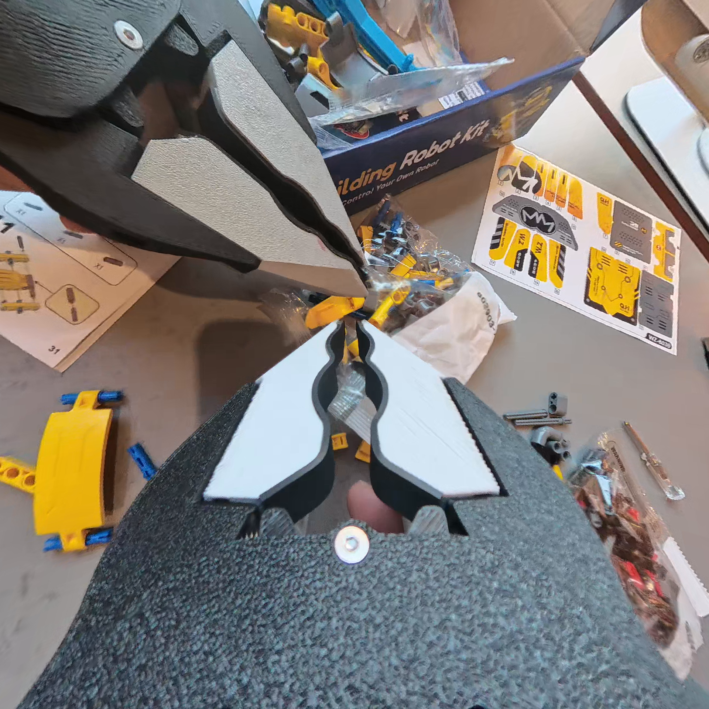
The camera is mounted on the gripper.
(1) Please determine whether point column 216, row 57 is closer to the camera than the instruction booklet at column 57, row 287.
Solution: yes
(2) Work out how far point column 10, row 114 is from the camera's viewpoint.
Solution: 6.6 cm.
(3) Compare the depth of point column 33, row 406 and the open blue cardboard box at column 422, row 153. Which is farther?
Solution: Probably the open blue cardboard box at column 422, row 153.
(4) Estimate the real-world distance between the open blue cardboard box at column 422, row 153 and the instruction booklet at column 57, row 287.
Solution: 22.0 cm
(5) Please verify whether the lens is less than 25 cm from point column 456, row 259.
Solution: yes
